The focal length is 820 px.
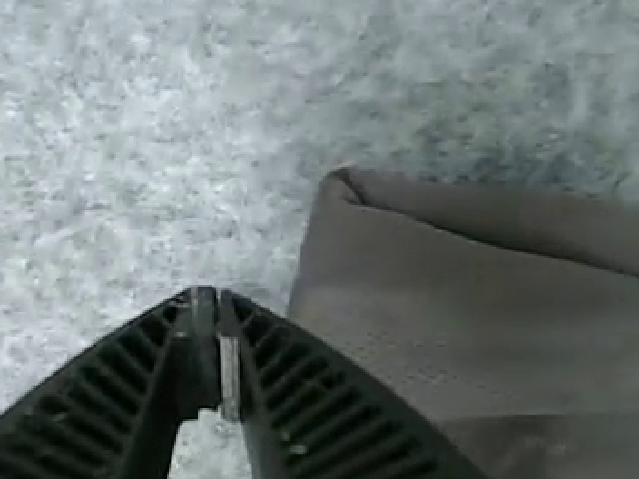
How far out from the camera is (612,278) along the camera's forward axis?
0.14m

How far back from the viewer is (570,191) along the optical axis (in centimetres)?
14.2

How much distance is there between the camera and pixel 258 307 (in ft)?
0.41

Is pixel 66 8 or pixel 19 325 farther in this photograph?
pixel 19 325

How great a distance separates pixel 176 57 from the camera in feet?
0.41

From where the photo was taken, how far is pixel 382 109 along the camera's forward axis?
13.3 cm

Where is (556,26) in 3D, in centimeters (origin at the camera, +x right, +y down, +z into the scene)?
(3.6, -3.3, 12.8)

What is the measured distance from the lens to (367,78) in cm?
13.0

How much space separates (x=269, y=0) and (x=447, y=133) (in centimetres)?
3.7

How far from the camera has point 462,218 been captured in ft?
0.46

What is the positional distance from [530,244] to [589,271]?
0.01 meters

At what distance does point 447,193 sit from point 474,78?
0.02m

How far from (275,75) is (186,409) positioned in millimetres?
53

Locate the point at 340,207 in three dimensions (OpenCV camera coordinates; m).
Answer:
(0.004, -0.005, 0.140)

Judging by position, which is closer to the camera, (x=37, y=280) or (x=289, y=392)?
(x=289, y=392)

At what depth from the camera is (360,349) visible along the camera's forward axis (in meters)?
0.15

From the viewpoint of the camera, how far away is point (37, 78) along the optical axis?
12.6 centimetres

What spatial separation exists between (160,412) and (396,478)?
0.04 metres

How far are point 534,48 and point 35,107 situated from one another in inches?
3.12

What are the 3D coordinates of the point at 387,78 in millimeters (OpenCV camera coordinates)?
(11, -25, 131)

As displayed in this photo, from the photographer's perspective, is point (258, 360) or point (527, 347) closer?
point (258, 360)
